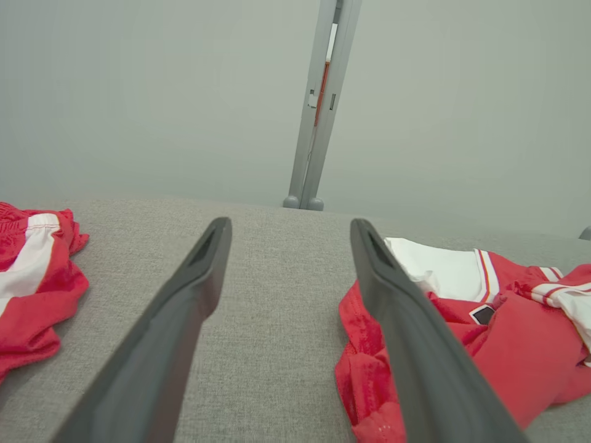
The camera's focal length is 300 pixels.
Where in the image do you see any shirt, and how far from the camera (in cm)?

[509, 344], 20.3 centimeters

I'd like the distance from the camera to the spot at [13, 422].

~15.9 centimeters.

